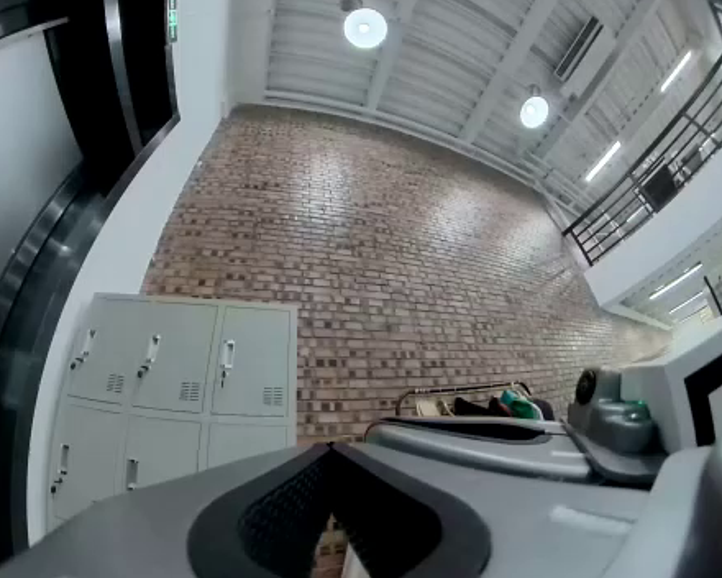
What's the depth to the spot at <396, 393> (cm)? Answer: 133.8
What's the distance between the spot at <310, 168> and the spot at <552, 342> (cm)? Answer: 289.4
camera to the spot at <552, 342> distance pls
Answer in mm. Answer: 2166
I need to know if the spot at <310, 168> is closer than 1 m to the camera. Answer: nope
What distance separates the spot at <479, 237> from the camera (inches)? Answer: 104.0
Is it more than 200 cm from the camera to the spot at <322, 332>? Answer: nope
